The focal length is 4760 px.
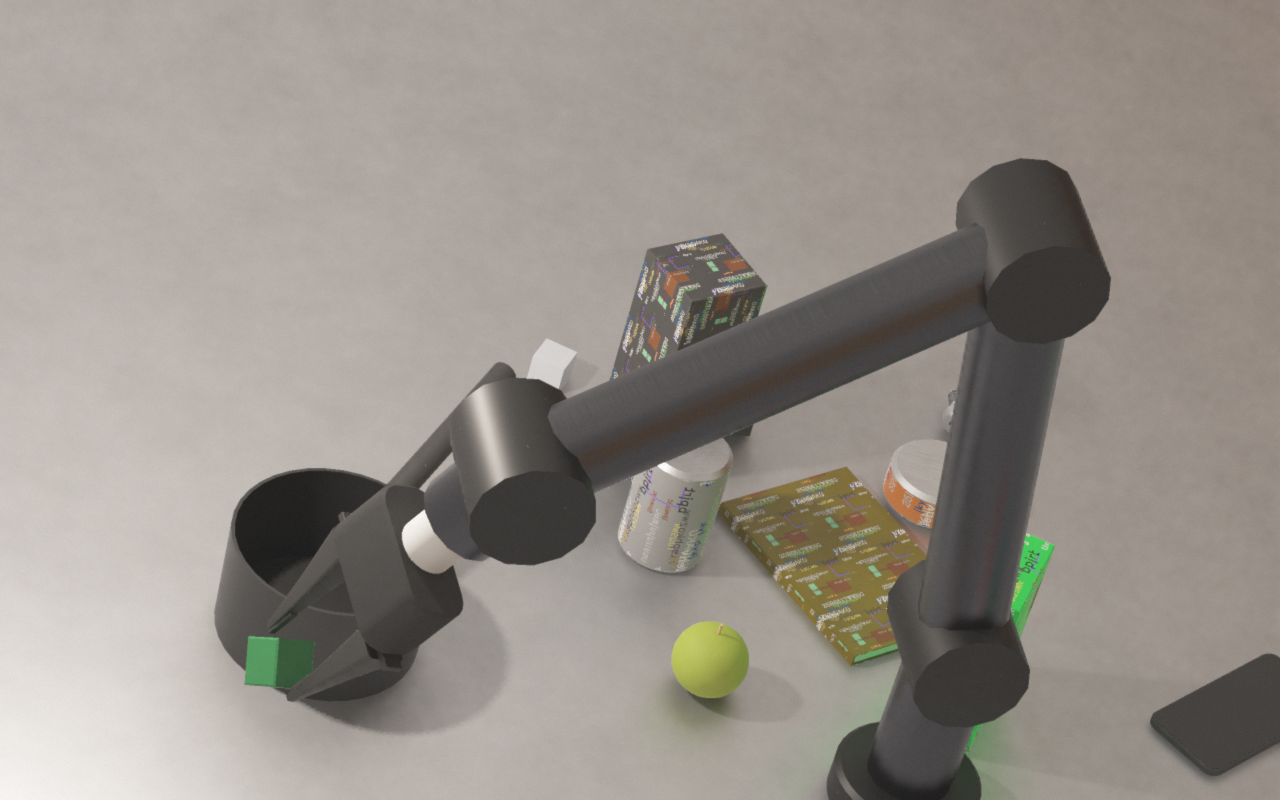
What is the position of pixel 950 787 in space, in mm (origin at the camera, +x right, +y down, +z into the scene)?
(245, 306, 3758)

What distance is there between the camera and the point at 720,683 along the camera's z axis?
3.796 metres

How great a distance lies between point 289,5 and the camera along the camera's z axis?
4420 millimetres

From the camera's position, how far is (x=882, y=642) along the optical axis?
3.911 metres

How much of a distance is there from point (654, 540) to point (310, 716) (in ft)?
1.176

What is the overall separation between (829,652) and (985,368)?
51.2cm

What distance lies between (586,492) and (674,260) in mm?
601

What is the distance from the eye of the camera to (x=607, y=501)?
398.5 cm

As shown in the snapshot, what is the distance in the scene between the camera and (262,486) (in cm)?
376.2

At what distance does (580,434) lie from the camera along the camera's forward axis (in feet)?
11.015

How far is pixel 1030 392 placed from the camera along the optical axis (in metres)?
3.464

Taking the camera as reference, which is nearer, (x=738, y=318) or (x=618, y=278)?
(x=738, y=318)

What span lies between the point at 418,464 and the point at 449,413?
0.719 feet

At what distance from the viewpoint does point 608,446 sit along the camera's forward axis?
3.358 m

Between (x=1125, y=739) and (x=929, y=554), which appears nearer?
(x=929, y=554)

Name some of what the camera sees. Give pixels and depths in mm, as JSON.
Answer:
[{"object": "phone", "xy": [1226, 717], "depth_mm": 3941}]

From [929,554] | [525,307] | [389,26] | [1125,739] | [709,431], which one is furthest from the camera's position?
[389,26]

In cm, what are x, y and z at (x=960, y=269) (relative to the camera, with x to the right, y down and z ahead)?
(22.8, -9.3, 338.0)
